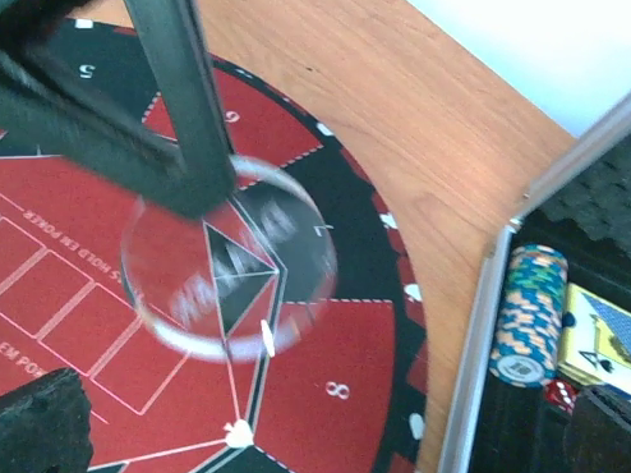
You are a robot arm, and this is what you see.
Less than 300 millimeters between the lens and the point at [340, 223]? no
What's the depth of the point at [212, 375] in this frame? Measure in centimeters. 29.6 centimeters
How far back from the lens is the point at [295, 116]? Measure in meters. 0.414 meters
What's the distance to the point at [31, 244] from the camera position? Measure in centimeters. 30.9 centimeters
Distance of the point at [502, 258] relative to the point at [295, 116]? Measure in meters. 0.198 meters
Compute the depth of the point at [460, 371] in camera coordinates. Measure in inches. 13.1 inches
